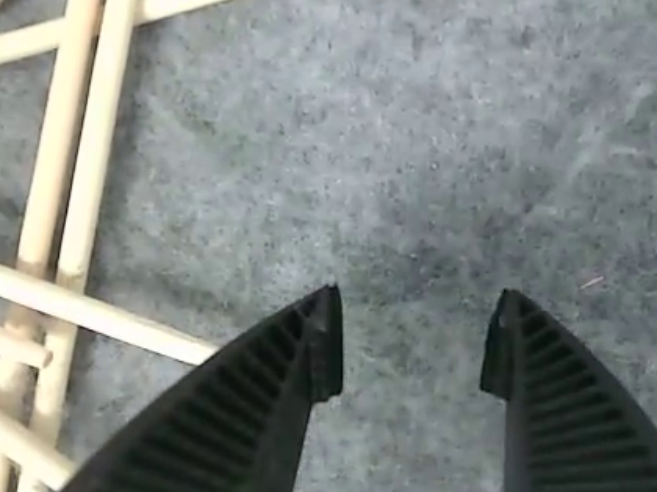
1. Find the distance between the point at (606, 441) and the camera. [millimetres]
The point at (606, 441) sits about 92 mm away.
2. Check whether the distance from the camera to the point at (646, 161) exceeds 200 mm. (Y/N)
N.
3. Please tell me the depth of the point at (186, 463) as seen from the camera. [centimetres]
It's roughly 9.1 cm from the lens.
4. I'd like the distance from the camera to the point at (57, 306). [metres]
Roughly 0.148 m from the viewpoint.
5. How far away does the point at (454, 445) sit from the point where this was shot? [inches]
The depth is 5.9 in.
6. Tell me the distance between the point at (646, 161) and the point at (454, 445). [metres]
roughly 0.073 m
